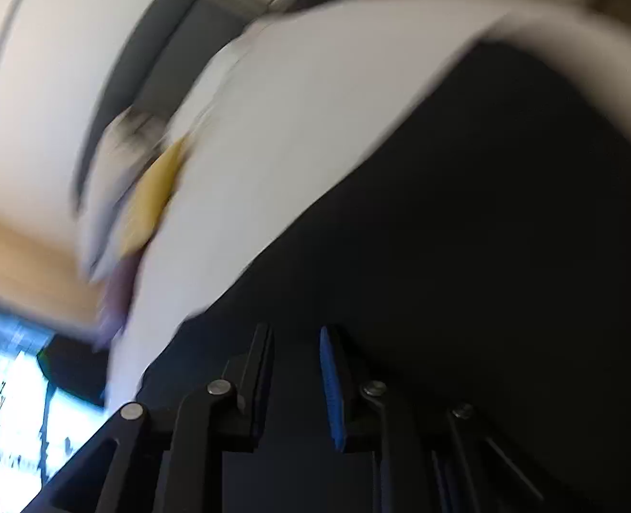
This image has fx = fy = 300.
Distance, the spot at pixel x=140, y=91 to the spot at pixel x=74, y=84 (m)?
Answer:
Approx. 0.6 m
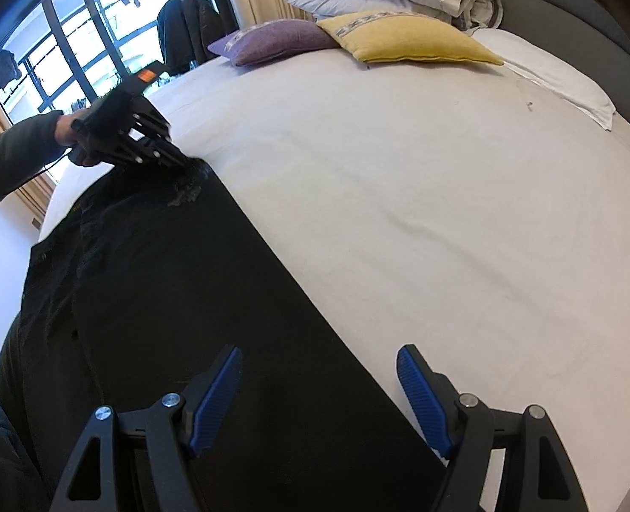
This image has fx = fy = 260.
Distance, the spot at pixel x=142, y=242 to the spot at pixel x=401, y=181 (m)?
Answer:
Approx. 0.3 m
